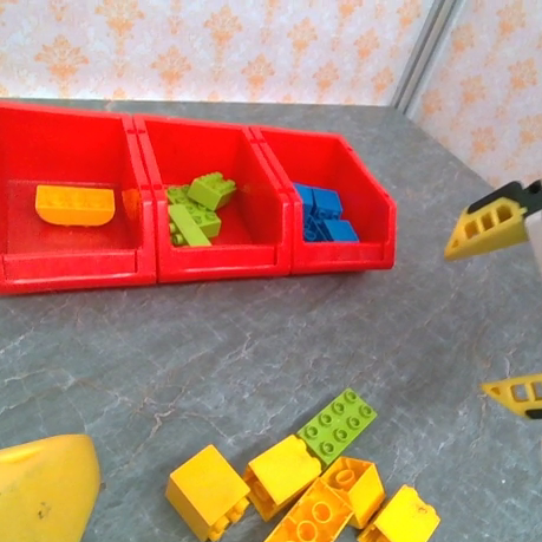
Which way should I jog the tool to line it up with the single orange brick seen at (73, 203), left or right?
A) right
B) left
B) left
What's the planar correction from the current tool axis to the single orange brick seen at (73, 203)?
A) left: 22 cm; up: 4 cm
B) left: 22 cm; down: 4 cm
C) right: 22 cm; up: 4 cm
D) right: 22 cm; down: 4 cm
B) left: 22 cm; down: 4 cm
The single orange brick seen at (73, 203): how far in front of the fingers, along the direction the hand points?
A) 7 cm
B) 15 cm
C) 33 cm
C) 33 cm
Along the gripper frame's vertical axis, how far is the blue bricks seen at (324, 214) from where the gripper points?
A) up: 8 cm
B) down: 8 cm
B) down: 8 cm
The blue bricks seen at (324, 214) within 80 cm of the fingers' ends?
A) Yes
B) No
A) Yes
